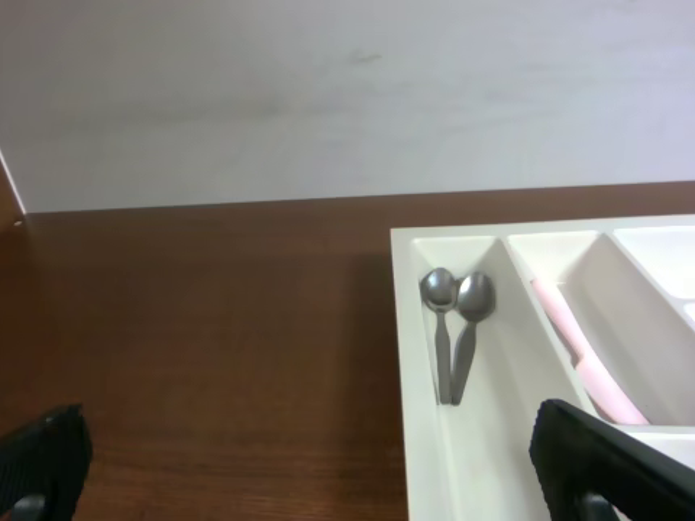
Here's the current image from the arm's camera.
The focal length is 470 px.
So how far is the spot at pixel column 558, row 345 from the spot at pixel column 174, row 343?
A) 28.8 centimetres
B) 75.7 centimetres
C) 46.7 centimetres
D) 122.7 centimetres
A

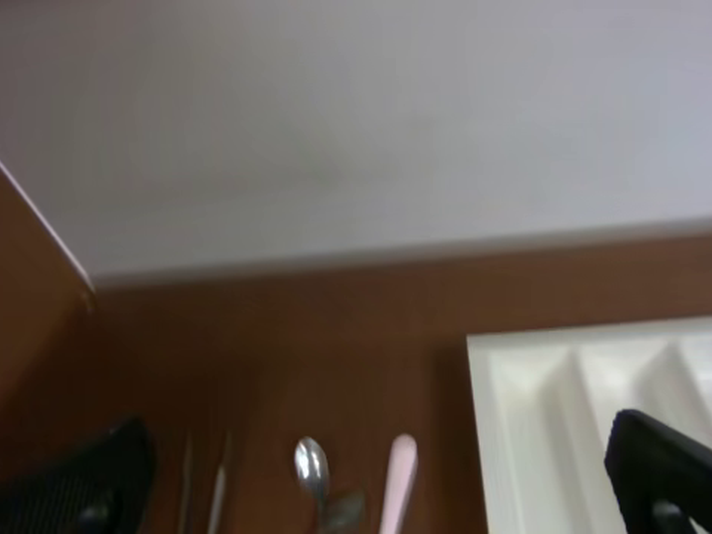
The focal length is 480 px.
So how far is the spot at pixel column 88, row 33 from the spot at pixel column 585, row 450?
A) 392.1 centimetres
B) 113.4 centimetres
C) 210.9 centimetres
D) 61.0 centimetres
D

